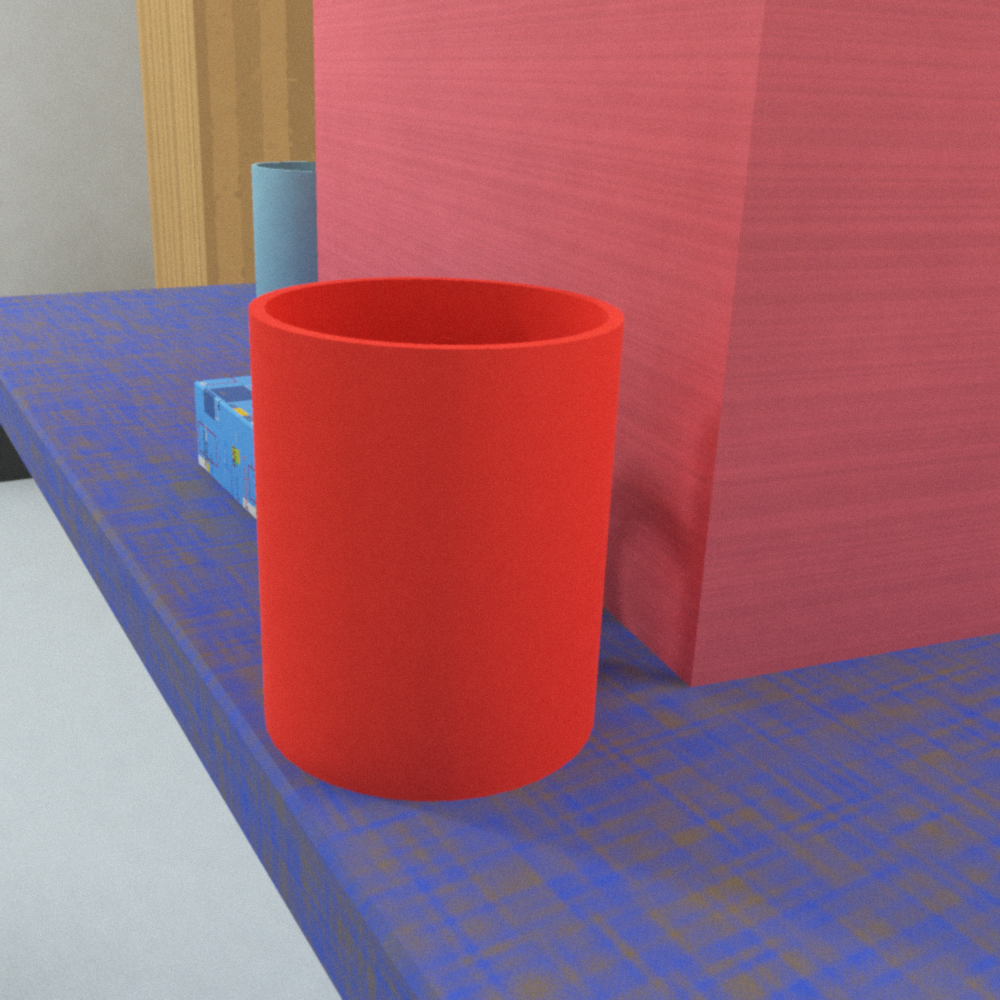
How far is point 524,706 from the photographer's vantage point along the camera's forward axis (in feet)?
0.72

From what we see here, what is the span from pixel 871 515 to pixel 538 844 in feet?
0.38

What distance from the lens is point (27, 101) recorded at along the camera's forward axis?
2.43 metres

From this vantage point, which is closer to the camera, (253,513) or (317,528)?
(317,528)

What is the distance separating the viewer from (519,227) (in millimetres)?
333

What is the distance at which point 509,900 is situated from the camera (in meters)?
0.19

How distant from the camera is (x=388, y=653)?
0.685 ft

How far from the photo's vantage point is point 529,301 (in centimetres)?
25.0

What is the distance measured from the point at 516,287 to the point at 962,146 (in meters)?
0.10

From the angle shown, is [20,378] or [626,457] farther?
[20,378]

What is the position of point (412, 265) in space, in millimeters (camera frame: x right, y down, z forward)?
(-34, -90, 433)

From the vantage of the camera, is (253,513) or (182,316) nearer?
(253,513)

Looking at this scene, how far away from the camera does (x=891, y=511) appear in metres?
0.27

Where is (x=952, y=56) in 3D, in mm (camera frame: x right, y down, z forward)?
(93, -92, 233)

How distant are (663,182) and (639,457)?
6.5cm

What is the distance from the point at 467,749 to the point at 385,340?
95 mm

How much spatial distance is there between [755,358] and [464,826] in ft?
0.37

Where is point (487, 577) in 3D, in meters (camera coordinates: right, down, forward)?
(-0.002, 0.014, 0.205)

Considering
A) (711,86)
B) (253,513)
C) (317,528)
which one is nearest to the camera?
(317,528)

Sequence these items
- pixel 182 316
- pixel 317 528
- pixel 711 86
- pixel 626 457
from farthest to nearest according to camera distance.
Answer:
pixel 182 316 > pixel 626 457 > pixel 711 86 > pixel 317 528

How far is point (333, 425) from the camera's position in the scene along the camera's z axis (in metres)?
0.20

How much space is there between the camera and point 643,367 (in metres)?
0.27

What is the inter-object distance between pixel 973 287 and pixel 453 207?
0.18 meters
